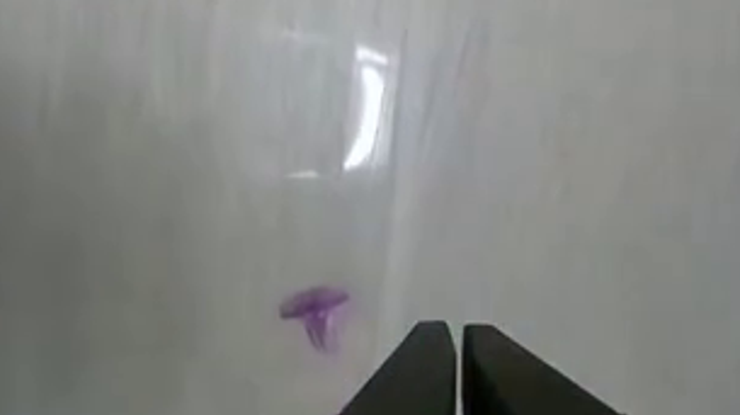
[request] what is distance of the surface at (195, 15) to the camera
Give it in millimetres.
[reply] 269
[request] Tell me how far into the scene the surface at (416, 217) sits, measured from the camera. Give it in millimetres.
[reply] 288
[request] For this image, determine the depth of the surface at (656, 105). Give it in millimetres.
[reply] 306
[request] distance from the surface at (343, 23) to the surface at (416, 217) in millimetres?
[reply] 74
